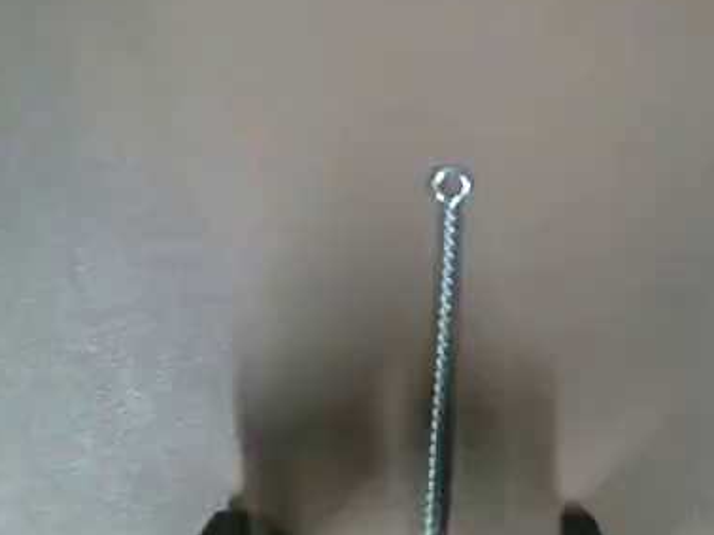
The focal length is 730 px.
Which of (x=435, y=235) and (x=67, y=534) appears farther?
(x=67, y=534)

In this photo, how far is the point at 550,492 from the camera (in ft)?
0.476

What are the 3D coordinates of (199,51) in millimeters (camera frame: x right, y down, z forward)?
(-29, -40, 142)

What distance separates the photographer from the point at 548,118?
0.134 metres

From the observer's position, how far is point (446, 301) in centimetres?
14.2

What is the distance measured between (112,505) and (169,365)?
3.4cm

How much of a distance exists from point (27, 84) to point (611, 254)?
0.116m

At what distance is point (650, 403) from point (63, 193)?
0.123 m

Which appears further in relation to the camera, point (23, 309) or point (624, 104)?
point (23, 309)

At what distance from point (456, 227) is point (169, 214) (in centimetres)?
5.6

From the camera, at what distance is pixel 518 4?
0.431 ft

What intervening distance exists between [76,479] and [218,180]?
71 millimetres

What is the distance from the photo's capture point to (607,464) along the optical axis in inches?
5.61

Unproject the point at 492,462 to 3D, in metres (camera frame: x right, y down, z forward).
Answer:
(0.028, 0.040, 0.146)

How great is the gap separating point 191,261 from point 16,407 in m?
0.050

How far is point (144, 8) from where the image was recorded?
0.142m

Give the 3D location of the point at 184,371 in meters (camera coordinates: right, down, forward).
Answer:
(-0.034, 0.021, 0.153)

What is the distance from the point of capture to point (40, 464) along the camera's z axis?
16.1cm

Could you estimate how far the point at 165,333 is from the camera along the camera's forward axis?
0.152 meters

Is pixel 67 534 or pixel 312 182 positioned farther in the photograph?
pixel 67 534

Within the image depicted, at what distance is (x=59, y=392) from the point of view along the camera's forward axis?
157 millimetres
